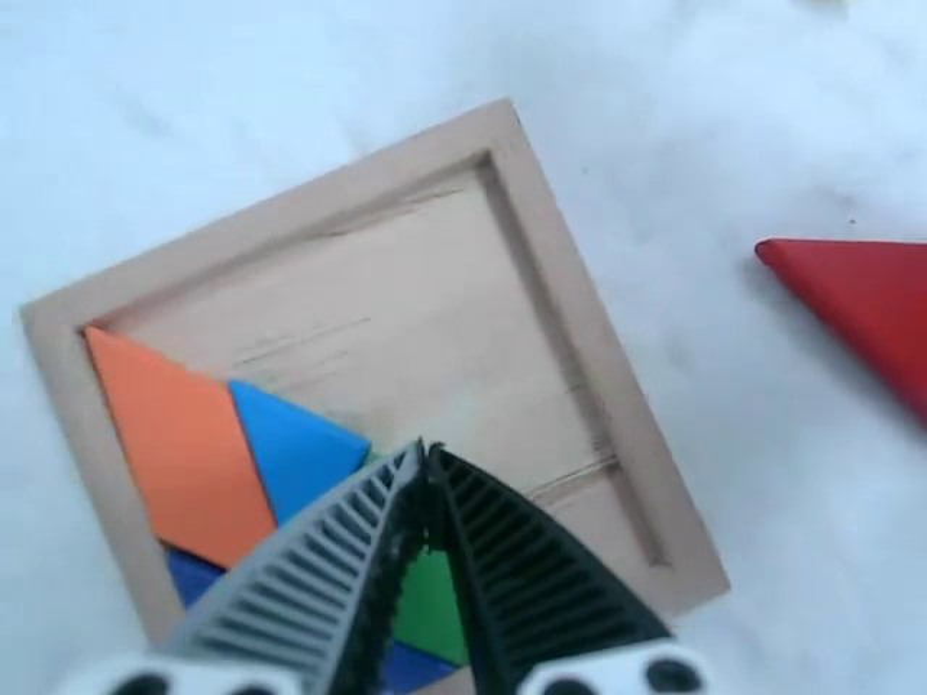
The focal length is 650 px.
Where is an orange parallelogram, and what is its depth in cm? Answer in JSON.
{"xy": [181, 443], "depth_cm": 14.3}
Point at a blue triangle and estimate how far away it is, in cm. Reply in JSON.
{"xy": [296, 449], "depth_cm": 14.3}
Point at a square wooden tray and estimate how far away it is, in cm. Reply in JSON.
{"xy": [558, 312], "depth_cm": 15.1}
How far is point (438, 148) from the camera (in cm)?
15.1
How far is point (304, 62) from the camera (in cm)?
15.5
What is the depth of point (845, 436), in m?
0.151
